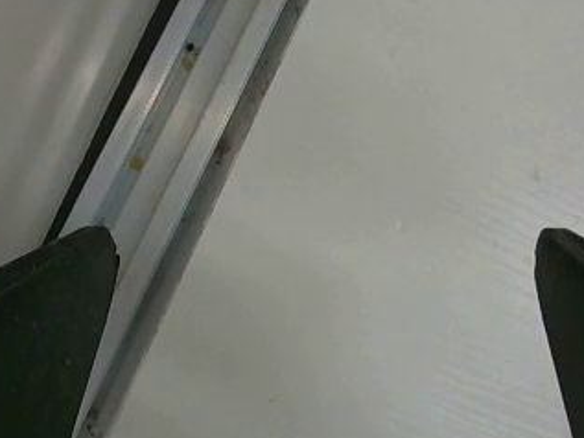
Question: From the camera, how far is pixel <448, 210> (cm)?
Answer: 25.4 cm

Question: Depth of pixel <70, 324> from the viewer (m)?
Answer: 0.129 m

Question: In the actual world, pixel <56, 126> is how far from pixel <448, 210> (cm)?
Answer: 17.1 cm

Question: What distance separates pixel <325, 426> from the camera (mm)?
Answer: 250 mm

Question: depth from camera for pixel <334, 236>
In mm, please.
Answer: 256 mm

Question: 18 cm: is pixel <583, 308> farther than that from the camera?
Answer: No

